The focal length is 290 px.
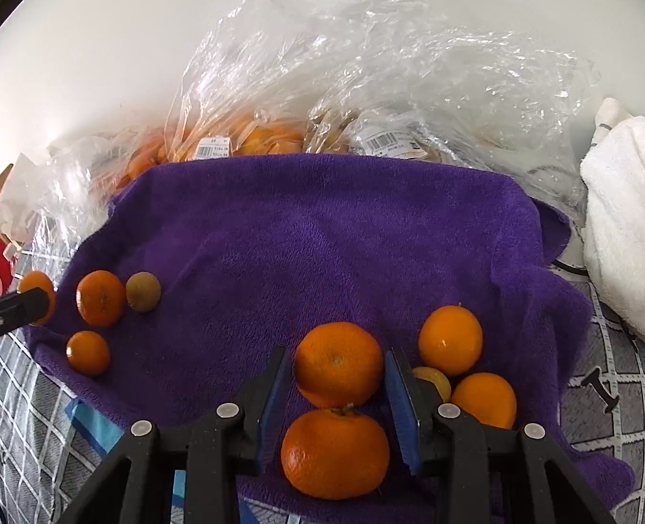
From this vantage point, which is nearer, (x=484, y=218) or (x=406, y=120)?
(x=484, y=218)

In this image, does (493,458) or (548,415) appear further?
(548,415)

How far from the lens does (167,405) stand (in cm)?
13.5

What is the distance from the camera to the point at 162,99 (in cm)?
32.2

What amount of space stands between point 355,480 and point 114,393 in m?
0.15

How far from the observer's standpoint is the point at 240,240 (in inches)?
8.15

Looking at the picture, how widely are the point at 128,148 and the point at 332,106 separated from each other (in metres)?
0.24

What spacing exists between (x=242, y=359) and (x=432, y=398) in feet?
0.35

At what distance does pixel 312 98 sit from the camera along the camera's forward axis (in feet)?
0.86

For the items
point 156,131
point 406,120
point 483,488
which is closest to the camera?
point 483,488

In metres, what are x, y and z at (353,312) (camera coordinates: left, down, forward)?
(-0.016, 0.027, 0.156)

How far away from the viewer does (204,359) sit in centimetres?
15.2

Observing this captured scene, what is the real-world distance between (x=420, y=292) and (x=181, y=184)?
220 mm

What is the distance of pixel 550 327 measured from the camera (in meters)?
0.10

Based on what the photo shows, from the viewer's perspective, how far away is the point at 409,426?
0.07 meters

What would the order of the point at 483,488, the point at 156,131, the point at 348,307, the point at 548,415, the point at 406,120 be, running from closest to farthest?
the point at 483,488 < the point at 548,415 < the point at 348,307 < the point at 406,120 < the point at 156,131

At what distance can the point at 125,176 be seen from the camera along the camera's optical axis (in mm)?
277

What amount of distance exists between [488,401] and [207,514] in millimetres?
103

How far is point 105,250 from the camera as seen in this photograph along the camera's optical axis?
20.5cm

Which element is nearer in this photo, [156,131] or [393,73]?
[393,73]

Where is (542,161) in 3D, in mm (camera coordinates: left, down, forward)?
(-205, -100, 207)

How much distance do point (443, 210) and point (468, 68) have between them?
0.14m

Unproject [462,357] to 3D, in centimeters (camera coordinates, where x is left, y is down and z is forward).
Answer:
(-6.0, 4.0, 11.1)
